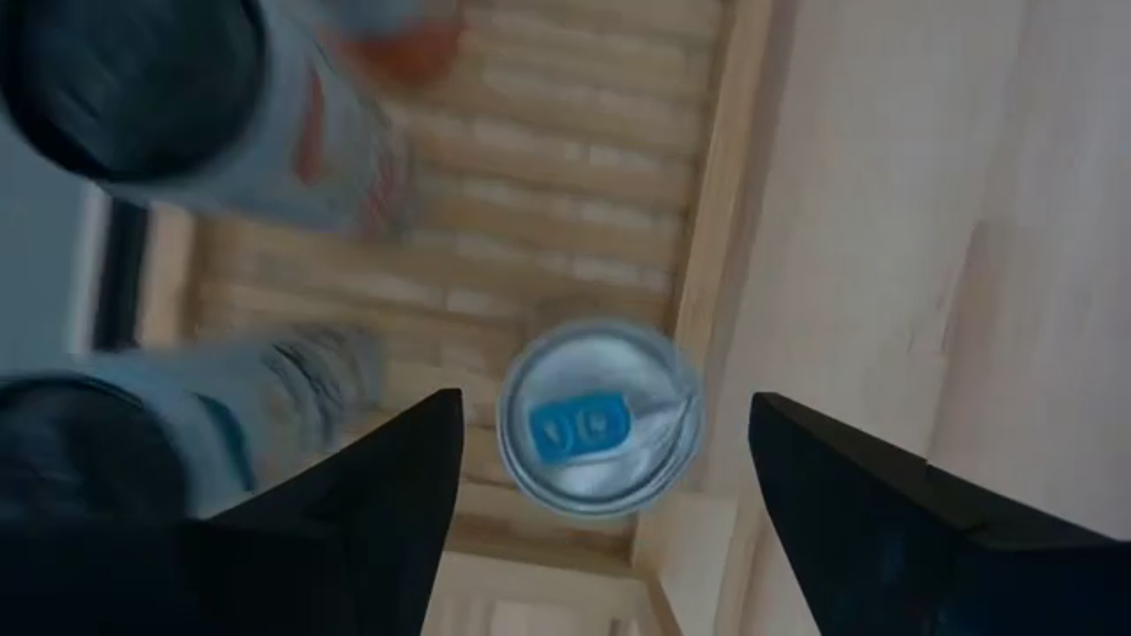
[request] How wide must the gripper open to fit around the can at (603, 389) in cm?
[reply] 5.2cm.
